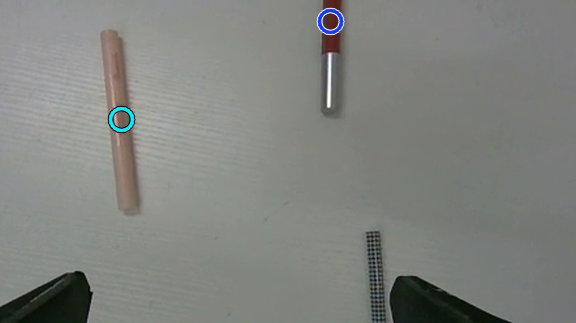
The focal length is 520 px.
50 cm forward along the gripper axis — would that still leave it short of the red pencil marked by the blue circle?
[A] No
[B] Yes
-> A
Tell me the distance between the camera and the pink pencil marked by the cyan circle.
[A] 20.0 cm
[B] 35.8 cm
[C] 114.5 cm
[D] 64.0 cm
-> B
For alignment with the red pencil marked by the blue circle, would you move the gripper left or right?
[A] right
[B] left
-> A
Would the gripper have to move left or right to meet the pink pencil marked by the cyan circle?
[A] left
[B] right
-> A
